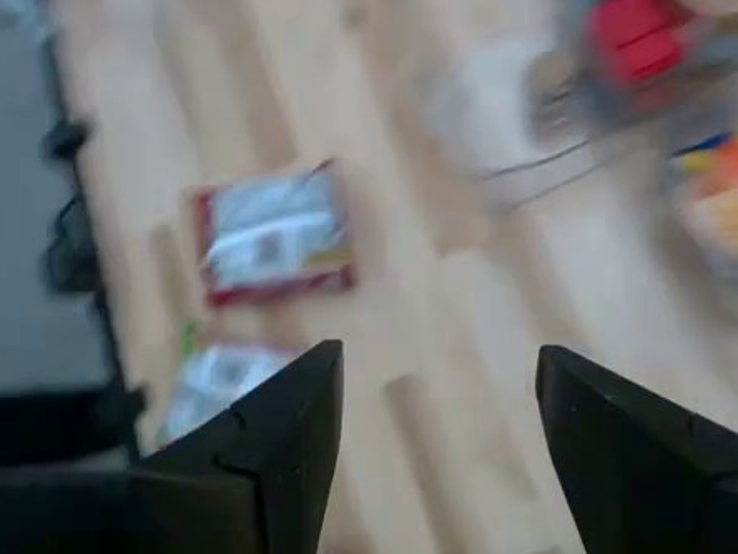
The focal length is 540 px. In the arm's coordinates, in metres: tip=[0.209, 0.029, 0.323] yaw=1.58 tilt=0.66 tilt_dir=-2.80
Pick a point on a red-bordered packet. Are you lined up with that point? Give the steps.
Red-bordered packet: at (270, 237)
Spot straight below the gripper: (511, 402)
Offset right in the picture: about -0.192 m
Offset up in the picture: about 0.136 m
Picture right, in the arm's axes = (cos(yaw), sin(yaw)) = (cos(1.58), sin(1.58)) = (-0.009, 1.000)
Picture up, in the arm's axes = (-sin(yaw), cos(yaw)) = (-1.000, -0.009)
Move = offset right * picture right + offset up * picture up = -0.192 * (-0.009, 1.000) + 0.136 * (-1.000, -0.009) = (-0.134, -0.193) m
Target = tip + move = (0.209, 0.029) + (-0.134, -0.193) = (0.075, -0.164) m
Distance to move = sqrt((-0.134)^2 + (-0.193)^2) = 0.235 m
Lined up (within 0.02 m)? 0.235 >= 0.02, so no
